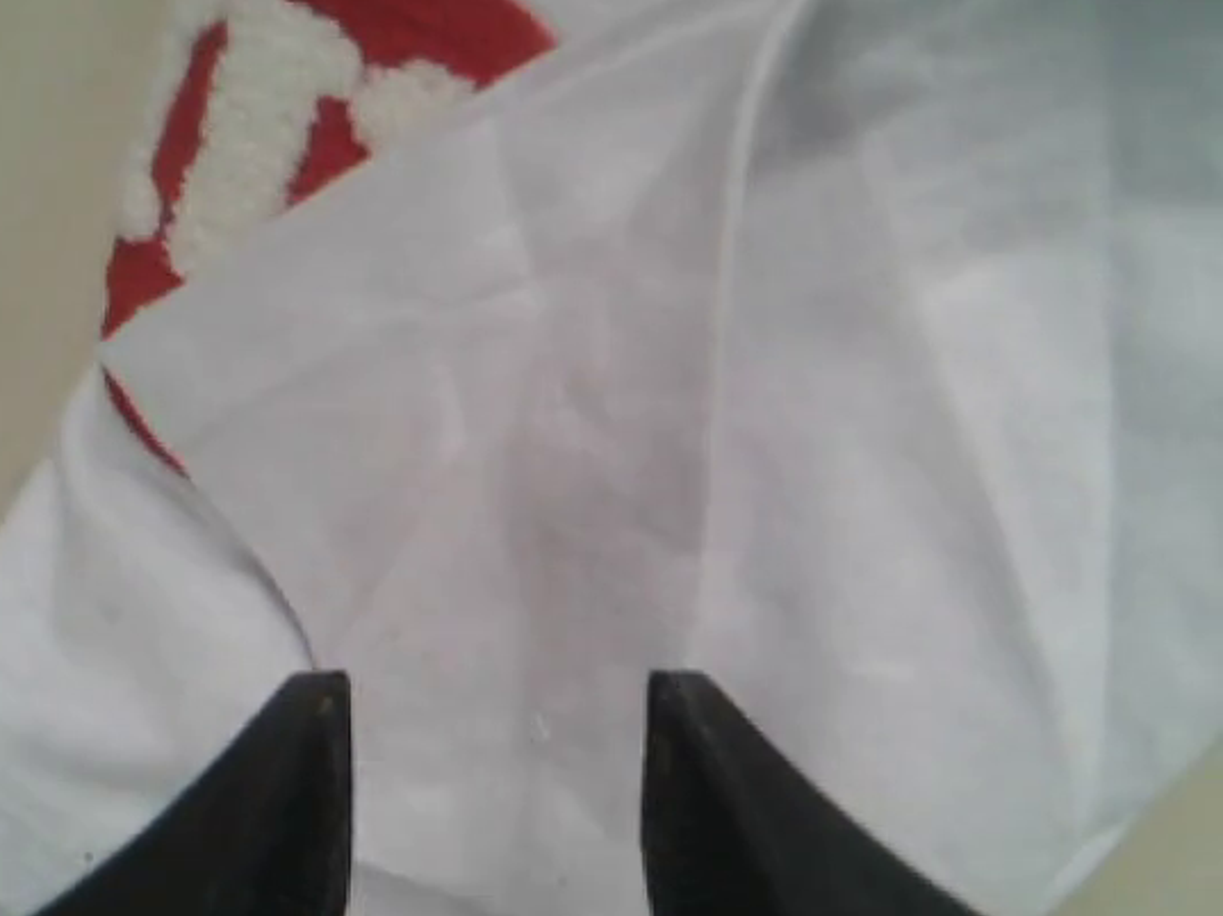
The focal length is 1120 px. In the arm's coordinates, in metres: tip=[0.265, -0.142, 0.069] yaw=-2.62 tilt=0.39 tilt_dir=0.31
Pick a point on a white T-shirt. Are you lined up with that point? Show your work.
White T-shirt: pixel (515, 461)
Spot straight below the gripper: (615, 604)
Gap right in the picture ≈ -0.015 m
Gap up in the picture ≈ 0.019 m
Picture right, in the arm's axes = (cos(yaw), sin(yaw)) = (cos(-2.62), sin(-2.62)) = (-0.867, -0.498)
Picture up, in the arm's axes = (-sin(yaw), cos(yaw)) = (0.498, -0.867)
Move = gap right × picture right + gap up × picture up = -0.015 × (-0.867, -0.498) + 0.019 × (0.498, -0.867) = (0.022, -0.009) m
Goal = tip + move = (0.265, -0.142) + (0.022, -0.009) = (0.287, -0.151) m
Length of the move = √(0.022² + (-0.009)²) = 0.024 m
Lined up (within 0.02 m)? 0.024 ≥ 0.02, so no
